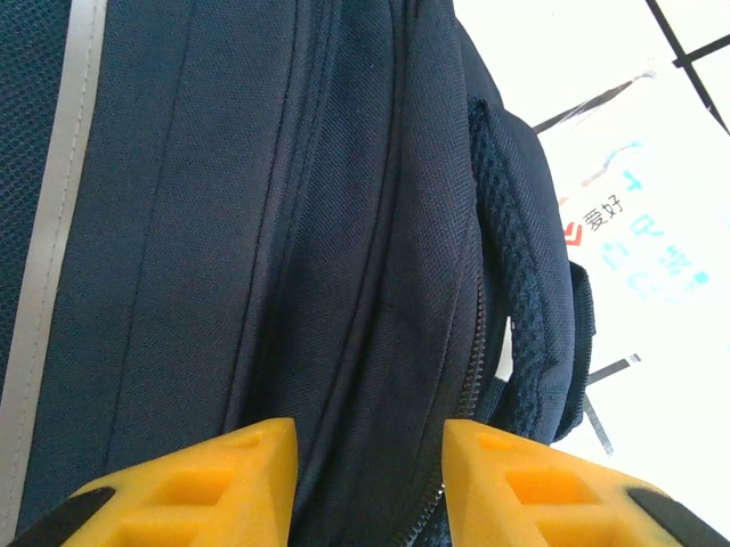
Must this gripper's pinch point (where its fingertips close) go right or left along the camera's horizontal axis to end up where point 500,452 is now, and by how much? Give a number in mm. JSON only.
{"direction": "right", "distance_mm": 22}

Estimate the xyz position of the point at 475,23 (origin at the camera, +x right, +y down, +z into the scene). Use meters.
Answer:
(0.048, -0.108, 0.191)

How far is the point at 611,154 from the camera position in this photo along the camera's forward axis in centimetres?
18.3

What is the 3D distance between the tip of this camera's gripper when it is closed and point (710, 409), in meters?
0.154

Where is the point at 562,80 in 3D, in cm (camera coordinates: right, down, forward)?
(8.3, -8.2, 18.7)

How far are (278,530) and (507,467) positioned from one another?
41 mm

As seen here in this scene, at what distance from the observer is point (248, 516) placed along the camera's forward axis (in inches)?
2.42

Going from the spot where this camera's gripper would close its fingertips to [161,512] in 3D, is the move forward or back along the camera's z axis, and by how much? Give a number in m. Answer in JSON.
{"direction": "back", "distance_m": 0.034}

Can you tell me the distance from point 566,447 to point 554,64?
0.512 feet

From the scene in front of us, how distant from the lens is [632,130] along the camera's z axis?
183 millimetres

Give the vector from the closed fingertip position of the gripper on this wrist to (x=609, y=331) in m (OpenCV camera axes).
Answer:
(0.096, -0.012, 0.084)

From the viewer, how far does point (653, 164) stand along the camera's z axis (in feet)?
0.593

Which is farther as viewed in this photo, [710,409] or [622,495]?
[710,409]

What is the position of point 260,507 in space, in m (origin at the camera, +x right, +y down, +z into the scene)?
(-0.015, 0.035, 0.068)

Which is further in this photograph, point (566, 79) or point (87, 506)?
point (566, 79)

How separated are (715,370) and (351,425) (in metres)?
0.148

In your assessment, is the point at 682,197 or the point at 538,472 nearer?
the point at 538,472

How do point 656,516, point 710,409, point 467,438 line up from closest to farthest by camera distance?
point 656,516 → point 467,438 → point 710,409

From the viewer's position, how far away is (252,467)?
0.071m

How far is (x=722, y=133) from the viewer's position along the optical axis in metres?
0.179

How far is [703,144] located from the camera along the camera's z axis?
0.588ft

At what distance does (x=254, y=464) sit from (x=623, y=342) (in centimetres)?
15.9

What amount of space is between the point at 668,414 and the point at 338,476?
0.441ft

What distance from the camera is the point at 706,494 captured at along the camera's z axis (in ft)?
0.558

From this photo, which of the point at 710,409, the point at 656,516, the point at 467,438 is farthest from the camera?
the point at 710,409

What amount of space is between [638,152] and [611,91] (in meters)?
0.028

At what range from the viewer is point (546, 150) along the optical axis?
0.184 m
